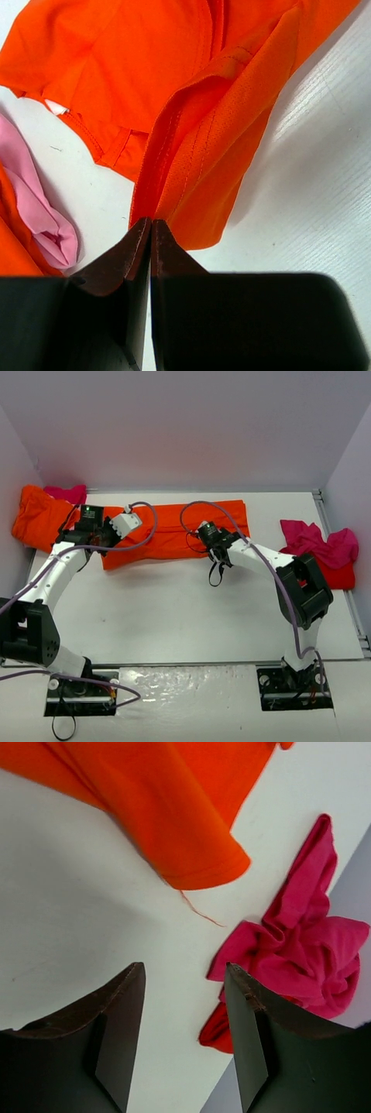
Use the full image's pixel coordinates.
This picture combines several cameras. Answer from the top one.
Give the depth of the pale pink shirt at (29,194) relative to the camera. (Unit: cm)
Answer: 33.6
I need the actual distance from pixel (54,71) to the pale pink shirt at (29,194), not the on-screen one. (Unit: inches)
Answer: 5.5
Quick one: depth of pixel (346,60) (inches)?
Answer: 8.9
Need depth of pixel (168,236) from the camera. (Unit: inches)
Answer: 4.5
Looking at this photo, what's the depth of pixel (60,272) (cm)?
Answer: 35.8
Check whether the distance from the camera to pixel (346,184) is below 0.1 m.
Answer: No
